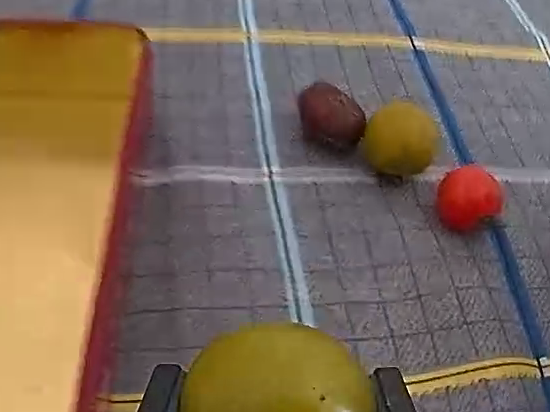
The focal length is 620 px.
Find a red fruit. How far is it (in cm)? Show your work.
Location: (468, 193)
Edge pixels: (450, 171), (483, 222)
Apparent size = √((483 − 450)² + (222 − 171)²) = 61 px
True size ≈ 2.8 cm
Depth = focal length × true size ÷ apparent size = 620 × 2.8 ÷ 61 = 28.5 cm
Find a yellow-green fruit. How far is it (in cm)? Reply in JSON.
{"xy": [279, 410], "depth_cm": 9.6}
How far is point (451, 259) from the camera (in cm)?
27.1
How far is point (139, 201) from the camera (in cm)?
27.4
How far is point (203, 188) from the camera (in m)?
0.28
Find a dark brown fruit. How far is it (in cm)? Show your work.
Location: (329, 117)
Edge pixels: (298, 101), (363, 133)
Apparent size = √((363 − 298)² + (133 − 101)²) = 72 px
True size ≈ 3.5 cm
Depth = focal length × true size ÷ apparent size = 620 × 3.5 ÷ 72 = 30.1 cm
